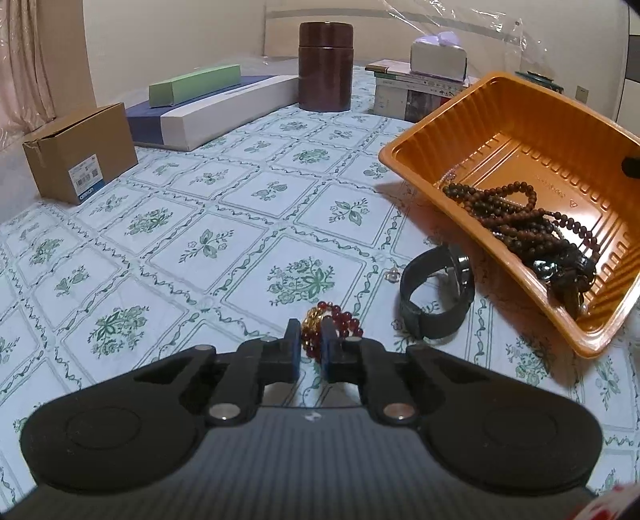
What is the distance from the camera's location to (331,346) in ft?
0.349

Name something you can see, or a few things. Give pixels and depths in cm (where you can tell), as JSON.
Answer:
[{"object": "red bead bracelet", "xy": [346, 317]}, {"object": "black watch", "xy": [438, 298], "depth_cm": 19.0}]

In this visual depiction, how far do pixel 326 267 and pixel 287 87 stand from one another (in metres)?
0.486

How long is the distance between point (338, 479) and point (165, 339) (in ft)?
0.510

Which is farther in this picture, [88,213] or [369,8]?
[369,8]

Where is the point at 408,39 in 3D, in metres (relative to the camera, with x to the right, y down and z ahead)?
(0.518, -1.158, 1.247)

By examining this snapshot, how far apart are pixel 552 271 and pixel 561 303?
0.041 metres

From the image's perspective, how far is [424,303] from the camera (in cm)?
18.7

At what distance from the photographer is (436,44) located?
37.6 cm

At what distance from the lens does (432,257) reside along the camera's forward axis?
0.624 ft

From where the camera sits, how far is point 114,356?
14.8 centimetres

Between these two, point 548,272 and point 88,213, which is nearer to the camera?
point 548,272

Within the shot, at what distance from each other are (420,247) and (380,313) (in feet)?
0.255

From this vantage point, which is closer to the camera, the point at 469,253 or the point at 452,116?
the point at 469,253

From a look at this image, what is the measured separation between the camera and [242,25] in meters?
1.359

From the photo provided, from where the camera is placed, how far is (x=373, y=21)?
1269mm

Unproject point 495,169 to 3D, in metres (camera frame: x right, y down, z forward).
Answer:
(0.201, -0.092, 0.273)

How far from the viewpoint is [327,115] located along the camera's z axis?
0.498m
